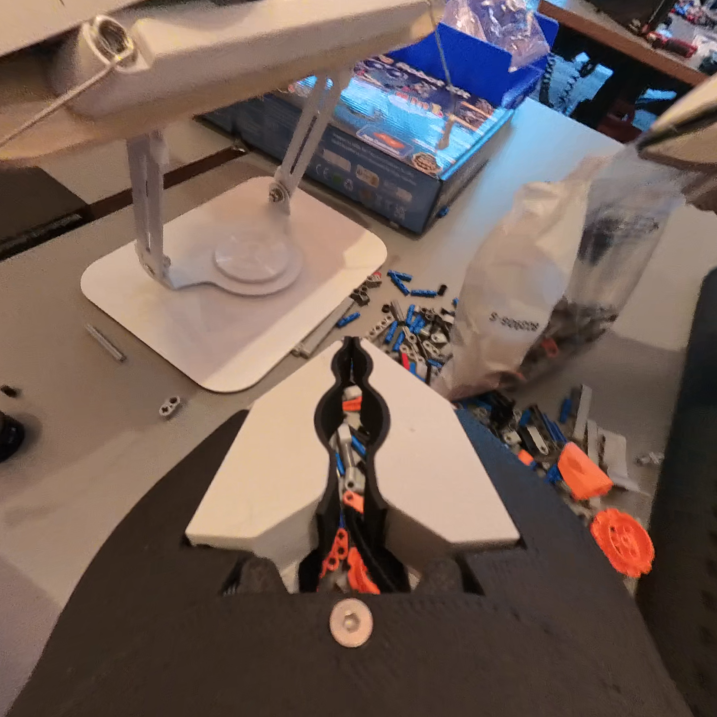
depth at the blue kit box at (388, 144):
34.9 cm
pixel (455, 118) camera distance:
40.9 cm
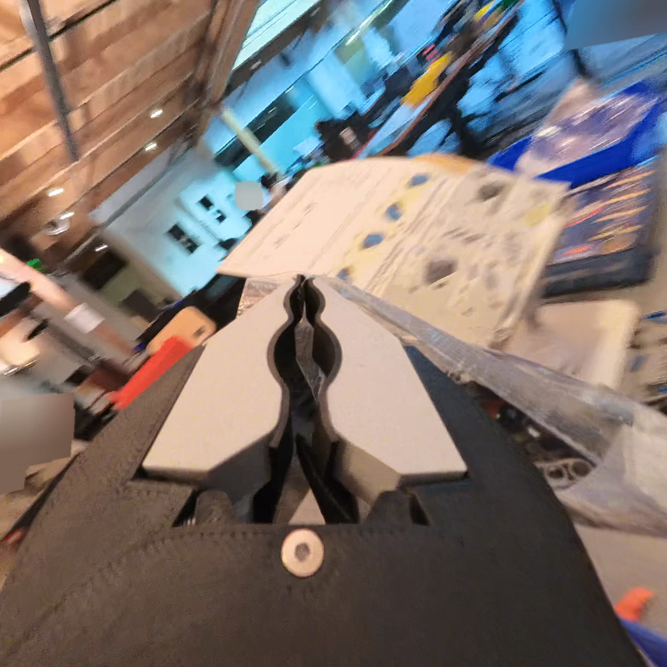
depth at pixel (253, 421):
7.3 cm
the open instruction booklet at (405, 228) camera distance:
45.8 cm
